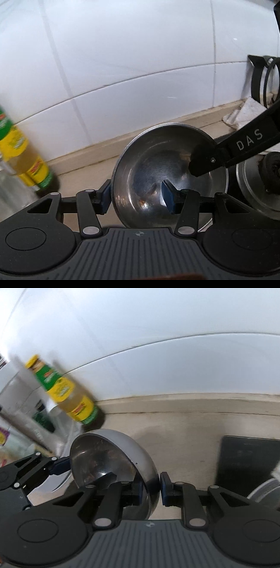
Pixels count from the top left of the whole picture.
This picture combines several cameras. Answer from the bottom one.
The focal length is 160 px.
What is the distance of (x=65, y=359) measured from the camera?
344 mm

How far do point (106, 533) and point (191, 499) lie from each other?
0.04 meters

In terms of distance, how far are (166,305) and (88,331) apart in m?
0.16

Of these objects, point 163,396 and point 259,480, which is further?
point 163,396

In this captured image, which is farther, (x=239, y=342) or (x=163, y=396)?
(x=163, y=396)

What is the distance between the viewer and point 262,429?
0.24 m

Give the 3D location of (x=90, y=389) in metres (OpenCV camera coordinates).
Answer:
(-0.139, -0.107, 0.424)

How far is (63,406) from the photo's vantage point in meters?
0.37

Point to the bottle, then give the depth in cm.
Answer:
[67, 393], 34.7 cm

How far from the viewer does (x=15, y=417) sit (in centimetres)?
32.1

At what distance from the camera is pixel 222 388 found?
0.27 metres

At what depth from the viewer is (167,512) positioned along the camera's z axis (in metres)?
0.24

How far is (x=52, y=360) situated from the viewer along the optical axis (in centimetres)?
36.1

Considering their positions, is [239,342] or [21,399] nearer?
[239,342]

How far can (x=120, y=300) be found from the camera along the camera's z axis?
18.8 cm

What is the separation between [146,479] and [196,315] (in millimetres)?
219

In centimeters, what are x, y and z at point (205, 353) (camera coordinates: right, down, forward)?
(10.3, -12.3, 22.4)

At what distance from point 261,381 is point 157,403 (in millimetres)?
226
